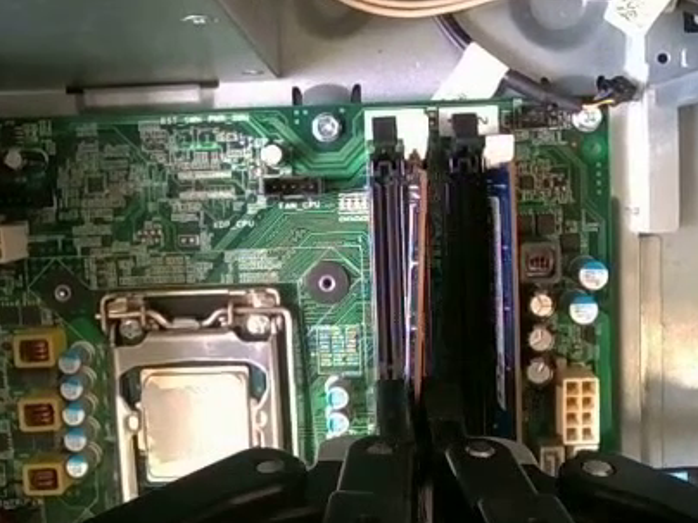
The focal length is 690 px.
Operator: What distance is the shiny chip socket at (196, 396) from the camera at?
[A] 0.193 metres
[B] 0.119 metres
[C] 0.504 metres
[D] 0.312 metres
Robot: A
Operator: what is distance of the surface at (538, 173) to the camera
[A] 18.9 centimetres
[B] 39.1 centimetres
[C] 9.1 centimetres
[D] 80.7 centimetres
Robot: A
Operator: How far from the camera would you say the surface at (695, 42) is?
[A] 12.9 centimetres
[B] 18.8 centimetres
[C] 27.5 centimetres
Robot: B
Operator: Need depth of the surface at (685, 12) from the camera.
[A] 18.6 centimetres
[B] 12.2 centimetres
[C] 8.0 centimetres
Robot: A
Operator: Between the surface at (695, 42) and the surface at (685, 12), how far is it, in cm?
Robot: 0.9 centimetres
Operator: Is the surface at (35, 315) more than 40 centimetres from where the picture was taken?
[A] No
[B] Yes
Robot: A
